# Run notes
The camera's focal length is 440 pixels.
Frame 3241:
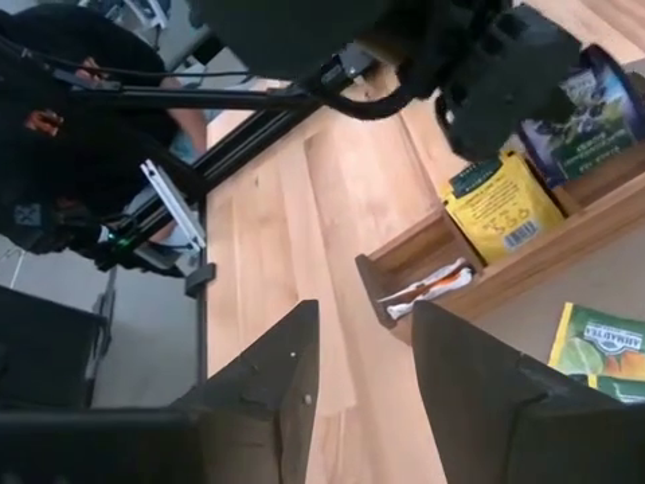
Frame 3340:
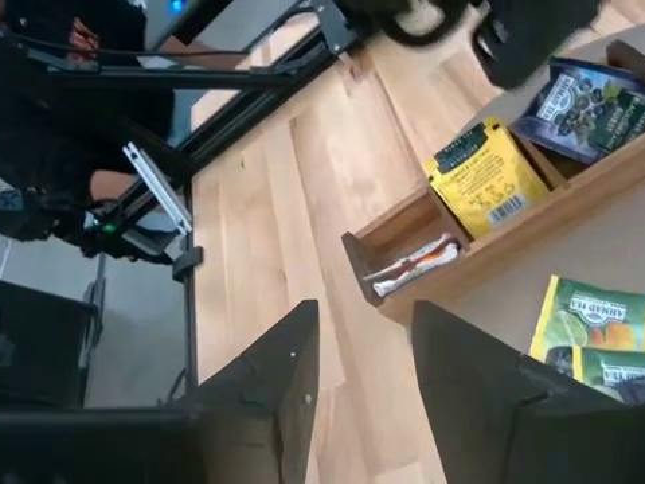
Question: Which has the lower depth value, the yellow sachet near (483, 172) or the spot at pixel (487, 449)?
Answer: the spot at pixel (487, 449)

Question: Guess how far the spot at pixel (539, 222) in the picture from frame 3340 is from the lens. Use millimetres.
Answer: 301 millimetres

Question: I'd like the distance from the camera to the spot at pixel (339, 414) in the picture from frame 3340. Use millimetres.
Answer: 377 millimetres

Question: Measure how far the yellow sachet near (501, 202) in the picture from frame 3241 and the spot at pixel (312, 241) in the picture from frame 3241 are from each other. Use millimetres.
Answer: 238 millimetres

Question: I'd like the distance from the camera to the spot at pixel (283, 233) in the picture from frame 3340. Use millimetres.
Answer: 520 millimetres

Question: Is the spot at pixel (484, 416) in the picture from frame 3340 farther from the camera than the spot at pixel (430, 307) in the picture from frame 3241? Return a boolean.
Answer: false

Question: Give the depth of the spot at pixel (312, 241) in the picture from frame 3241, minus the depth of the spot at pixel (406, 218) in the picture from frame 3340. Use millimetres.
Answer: 147 millimetres

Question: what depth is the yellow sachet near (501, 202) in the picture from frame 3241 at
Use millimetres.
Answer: 331 millimetres

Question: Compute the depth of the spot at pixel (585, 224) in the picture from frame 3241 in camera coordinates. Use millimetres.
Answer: 291 millimetres

